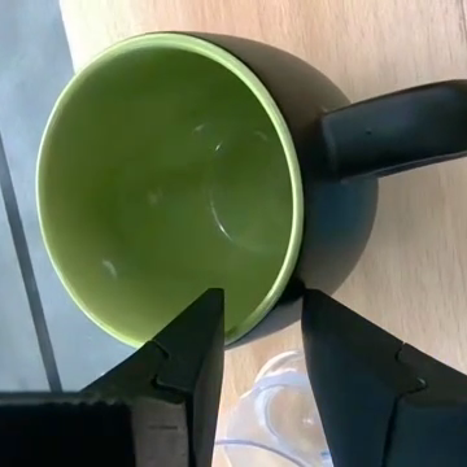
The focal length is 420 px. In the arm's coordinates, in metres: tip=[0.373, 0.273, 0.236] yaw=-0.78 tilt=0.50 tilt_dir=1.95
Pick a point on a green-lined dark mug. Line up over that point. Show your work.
Green-lined dark mug: pixel (201, 182)
Going straight down, the gripper lands at: (270, 310)
Error right in the picture ≈ -0.046 m
Error up in the picture ≈ 0.032 m
Picture right, in the arm's axes = (cos(yaw), sin(yaw)) = (cos(-0.78), sin(-0.78)) = (0.711, -0.703)
Picture up, in the arm's axes = (-sin(yaw), cos(yaw)) = (0.703, 0.711)
Move = error right × picture right + error up × picture up = -0.046 × (0.711, -0.703) + 0.032 × (0.703, 0.711) = (-0.010, 0.055) m
Target = tip + move = (0.373, 0.273) + (-0.010, 0.055) = (0.363, 0.328) m
Distance to move = √((-0.010)² + 0.055²) = 0.056 m
Already lined up (within 0.02 m)? 0.056 ≥ 0.02, so no
